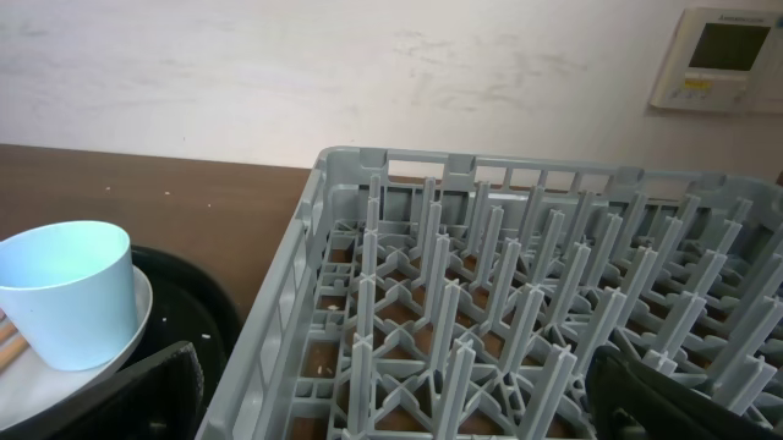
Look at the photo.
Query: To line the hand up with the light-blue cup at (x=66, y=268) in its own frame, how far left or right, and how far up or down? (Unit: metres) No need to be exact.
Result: 0.23 m to the left; 0.08 m down.
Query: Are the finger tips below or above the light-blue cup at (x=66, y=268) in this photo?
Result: Below.
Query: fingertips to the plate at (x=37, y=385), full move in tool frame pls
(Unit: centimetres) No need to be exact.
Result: 24 cm to the left; 14 cm down; 12 cm forward.
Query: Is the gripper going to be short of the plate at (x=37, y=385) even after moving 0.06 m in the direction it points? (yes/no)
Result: Yes.
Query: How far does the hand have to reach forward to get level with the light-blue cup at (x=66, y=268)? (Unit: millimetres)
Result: About 165 mm.
